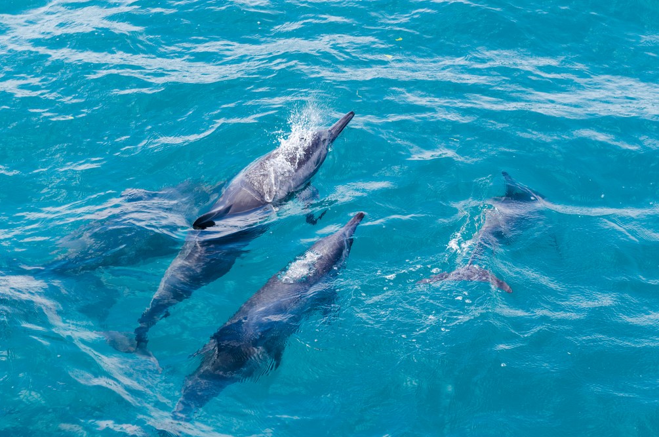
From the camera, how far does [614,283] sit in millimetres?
12084

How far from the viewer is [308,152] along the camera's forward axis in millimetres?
15493

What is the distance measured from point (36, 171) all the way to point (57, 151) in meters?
0.97

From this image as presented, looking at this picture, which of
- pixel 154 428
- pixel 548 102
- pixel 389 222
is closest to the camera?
pixel 154 428

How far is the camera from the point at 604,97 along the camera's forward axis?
18033 millimetres

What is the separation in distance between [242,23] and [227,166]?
814cm

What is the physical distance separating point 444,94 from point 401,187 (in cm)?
497

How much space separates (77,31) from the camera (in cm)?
2047

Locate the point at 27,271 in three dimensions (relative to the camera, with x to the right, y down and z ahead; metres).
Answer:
(-6.09, 1.08, 11.98)

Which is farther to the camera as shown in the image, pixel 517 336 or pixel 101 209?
pixel 101 209

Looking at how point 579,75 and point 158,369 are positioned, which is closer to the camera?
point 158,369

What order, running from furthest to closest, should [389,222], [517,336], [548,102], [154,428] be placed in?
[548,102] > [389,222] > [517,336] > [154,428]

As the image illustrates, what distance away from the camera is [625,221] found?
13731 millimetres

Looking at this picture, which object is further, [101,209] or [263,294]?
[101,209]

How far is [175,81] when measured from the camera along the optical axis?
1812 cm

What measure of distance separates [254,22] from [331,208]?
10179 millimetres

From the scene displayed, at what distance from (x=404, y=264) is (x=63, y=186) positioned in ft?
28.2

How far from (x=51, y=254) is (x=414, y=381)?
798 cm

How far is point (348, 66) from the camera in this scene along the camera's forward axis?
1922 cm

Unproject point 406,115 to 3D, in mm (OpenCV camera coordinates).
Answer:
(2208, -2952, 17059)

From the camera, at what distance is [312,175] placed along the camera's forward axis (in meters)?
15.3

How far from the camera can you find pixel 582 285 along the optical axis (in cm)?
1202

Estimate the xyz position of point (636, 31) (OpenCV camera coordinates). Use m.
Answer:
(10.75, -6.56, 20.76)
